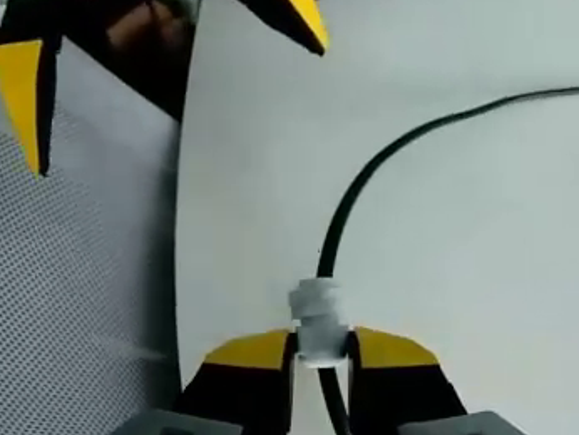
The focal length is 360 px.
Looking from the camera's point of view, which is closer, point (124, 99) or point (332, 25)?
point (124, 99)

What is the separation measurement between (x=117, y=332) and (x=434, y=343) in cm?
20.9

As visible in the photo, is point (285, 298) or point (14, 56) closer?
point (14, 56)

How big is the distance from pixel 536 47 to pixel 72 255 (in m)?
0.464

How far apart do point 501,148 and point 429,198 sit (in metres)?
0.077

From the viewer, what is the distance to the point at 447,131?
0.823 ft

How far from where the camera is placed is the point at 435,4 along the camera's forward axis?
12.91 inches

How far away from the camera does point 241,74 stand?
32.2cm

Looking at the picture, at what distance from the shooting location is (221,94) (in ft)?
1.029

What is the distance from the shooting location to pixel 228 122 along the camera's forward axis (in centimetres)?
29.5

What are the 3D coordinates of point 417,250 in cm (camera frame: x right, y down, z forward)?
(8.1, 2.3, 21.7)

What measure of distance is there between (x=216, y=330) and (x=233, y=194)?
100mm

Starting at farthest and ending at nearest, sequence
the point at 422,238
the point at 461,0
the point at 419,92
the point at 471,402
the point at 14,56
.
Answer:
1. the point at 461,0
2. the point at 419,92
3. the point at 422,238
4. the point at 471,402
5. the point at 14,56

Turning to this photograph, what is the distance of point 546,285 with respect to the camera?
186 millimetres

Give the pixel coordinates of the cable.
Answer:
(429, 126)

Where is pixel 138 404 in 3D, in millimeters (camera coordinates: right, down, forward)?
(-106, 135, 209)

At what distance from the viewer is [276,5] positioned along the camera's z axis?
142 millimetres

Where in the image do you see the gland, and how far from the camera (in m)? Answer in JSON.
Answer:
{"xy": [318, 317], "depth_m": 0.120}

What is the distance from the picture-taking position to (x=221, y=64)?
13.23 inches
